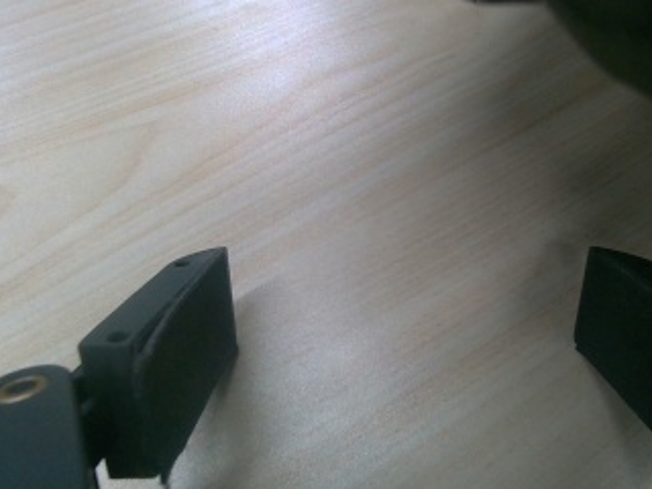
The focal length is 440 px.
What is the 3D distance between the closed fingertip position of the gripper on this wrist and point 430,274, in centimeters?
2.3

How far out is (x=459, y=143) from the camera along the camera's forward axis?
151 millimetres

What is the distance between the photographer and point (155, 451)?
0.069 m

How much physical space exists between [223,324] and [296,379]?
3.6 cm

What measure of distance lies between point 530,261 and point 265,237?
0.082 m

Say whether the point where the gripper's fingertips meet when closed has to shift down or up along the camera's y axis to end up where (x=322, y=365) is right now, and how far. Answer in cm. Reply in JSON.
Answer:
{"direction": "down", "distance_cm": 2.6}

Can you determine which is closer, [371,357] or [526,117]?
[371,357]

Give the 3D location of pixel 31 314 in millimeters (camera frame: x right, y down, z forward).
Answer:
(-85, 20, 134)

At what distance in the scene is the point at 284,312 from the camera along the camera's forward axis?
12.9 centimetres

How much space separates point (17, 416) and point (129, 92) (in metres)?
0.141

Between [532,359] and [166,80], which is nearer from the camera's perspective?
[532,359]

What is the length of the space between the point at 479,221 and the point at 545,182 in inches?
1.10

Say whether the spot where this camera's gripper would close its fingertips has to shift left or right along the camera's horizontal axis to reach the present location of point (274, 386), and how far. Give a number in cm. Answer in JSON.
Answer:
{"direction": "left", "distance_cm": 3.2}

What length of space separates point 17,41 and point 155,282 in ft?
0.537

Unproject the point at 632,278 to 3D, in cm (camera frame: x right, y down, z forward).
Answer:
(5.7, 0.6, 7.8)

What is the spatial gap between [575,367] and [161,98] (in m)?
0.164

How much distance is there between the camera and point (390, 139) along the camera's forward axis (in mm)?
153

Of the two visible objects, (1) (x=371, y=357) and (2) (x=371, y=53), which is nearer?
(1) (x=371, y=357)

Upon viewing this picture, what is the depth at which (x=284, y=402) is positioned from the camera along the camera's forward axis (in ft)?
0.390

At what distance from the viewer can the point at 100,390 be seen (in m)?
0.066

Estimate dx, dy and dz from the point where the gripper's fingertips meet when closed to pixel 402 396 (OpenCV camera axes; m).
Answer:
(0.002, 0.033, 0.005)

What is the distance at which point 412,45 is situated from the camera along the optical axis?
0.569 feet

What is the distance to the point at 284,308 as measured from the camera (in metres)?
0.130

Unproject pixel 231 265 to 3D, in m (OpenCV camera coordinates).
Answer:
(-0.028, 0.006, 0.137)

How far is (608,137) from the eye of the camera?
14.9 centimetres
